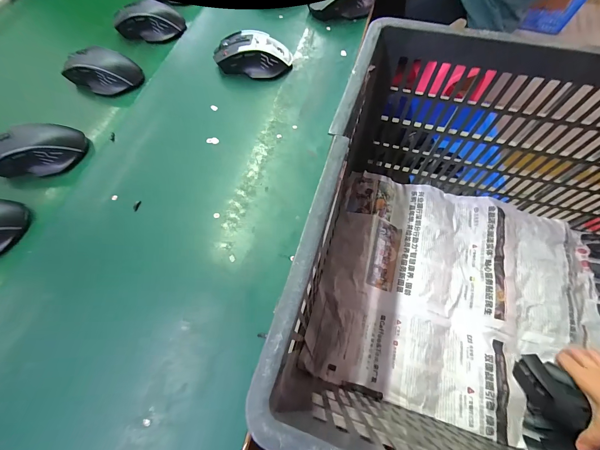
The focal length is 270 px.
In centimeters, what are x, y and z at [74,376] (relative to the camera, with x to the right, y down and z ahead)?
(-29.4, 19.8, 34.9)

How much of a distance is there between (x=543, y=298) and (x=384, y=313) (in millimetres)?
295

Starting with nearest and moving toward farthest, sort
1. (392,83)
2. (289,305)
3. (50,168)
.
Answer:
1. (289,305)
2. (50,168)
3. (392,83)

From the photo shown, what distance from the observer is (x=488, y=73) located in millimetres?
361

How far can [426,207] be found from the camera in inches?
22.65

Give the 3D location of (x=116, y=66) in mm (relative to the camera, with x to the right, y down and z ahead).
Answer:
(-269, -233, 393)

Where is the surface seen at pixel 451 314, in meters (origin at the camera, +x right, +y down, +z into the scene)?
(0.287, 0.170, 0.507)

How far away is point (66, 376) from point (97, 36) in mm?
921

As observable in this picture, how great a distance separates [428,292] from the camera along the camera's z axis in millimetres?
507

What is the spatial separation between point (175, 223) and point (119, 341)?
0.22 meters

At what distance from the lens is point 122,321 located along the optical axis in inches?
16.52

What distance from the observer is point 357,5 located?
0.47 meters

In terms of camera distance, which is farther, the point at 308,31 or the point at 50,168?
the point at 308,31

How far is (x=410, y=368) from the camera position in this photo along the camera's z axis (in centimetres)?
46.0

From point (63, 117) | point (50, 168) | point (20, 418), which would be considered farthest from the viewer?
point (63, 117)

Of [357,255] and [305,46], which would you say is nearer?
[305,46]

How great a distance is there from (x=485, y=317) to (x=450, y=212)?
0.717ft

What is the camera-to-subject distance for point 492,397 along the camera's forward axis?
0.43 m

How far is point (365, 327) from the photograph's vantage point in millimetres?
495

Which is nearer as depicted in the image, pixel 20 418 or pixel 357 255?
pixel 20 418

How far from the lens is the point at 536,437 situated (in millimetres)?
416

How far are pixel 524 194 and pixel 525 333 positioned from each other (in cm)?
26.6

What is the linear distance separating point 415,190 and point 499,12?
0.57 metres
